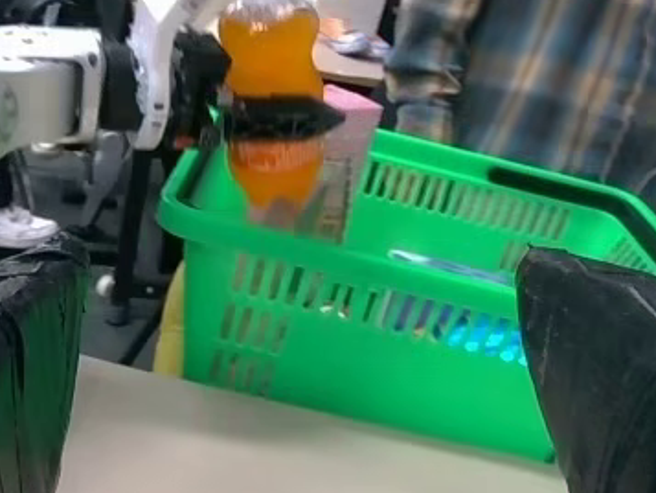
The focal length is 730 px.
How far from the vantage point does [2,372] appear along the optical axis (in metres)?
0.07

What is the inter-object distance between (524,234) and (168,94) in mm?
444

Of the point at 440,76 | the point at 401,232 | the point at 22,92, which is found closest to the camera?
the point at 22,92

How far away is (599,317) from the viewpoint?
0.09 metres

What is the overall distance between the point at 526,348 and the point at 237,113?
345mm

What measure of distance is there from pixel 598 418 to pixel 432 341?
415 mm

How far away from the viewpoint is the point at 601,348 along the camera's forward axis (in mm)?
84

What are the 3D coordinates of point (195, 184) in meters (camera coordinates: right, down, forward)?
(-0.093, -0.043, 0.500)

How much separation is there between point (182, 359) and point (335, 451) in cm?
13.7

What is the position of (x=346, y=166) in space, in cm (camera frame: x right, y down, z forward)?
(1.1, -5.4, 49.3)

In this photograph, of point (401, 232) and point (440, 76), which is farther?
point (440, 76)

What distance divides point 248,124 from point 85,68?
0.334 feet

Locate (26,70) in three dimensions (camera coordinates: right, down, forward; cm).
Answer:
(-15.3, -9.0, 34.7)

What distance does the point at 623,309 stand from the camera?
8.1cm

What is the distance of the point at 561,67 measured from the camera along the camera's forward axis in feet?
3.04

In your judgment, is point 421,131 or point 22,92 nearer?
point 22,92

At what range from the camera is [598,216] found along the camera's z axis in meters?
0.73

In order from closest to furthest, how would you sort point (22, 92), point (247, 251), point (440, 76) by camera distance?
point (22, 92) → point (247, 251) → point (440, 76)

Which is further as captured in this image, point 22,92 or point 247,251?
point 247,251

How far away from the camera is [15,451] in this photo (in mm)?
69

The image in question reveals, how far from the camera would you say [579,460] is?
90 mm

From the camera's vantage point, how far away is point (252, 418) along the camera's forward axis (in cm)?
48.6

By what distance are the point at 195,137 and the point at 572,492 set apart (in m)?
0.39
